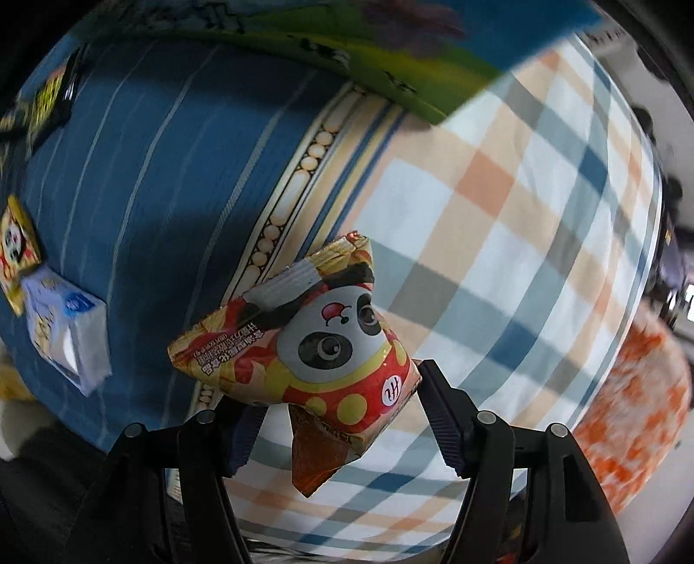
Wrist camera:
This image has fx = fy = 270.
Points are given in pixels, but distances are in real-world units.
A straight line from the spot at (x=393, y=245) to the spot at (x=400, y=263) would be 10 mm long.
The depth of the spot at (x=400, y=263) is 134 mm.
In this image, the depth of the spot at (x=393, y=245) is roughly 131 mm.
